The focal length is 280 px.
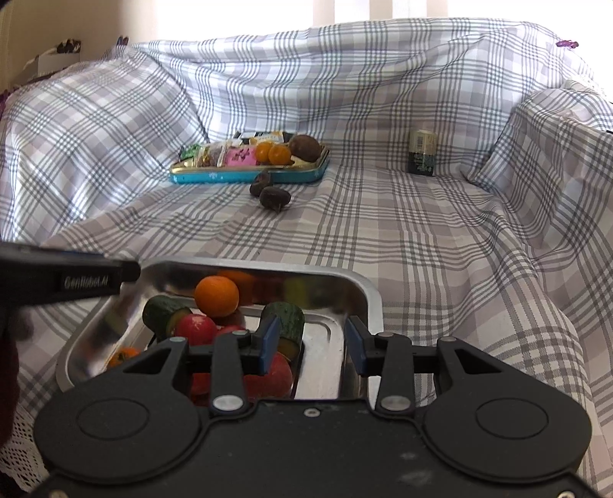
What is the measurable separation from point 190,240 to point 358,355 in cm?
28.4

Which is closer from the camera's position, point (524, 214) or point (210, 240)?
point (210, 240)

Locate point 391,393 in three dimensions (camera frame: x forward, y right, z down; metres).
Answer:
(0.060, 0.019, 0.034)

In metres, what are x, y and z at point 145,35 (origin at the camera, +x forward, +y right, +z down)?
(0.540, -0.483, -0.624)

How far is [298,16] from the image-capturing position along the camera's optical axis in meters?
0.494

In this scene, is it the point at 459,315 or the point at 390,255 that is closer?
the point at 459,315

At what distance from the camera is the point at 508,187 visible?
435 mm

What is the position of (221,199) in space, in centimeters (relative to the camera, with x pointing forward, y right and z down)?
(41.6, -14.0, -7.9)

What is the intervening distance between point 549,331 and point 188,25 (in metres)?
0.888

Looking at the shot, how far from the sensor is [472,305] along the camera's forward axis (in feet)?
0.700

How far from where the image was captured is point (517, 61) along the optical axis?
0.384m

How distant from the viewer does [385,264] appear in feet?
0.933

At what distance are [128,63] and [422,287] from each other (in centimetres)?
80.8

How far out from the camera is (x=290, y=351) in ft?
0.653

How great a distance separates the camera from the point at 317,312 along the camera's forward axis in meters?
0.252

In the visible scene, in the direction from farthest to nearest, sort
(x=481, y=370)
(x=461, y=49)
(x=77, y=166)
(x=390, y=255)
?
(x=461, y=49) → (x=77, y=166) → (x=390, y=255) → (x=481, y=370)

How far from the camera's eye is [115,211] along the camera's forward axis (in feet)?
1.147

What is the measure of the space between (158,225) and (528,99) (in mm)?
644

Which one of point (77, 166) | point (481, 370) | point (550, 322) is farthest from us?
point (77, 166)

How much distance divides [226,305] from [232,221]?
0.476 feet

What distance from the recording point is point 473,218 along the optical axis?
37.1 cm

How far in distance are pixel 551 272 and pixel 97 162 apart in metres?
0.715

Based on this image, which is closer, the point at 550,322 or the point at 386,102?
the point at 550,322
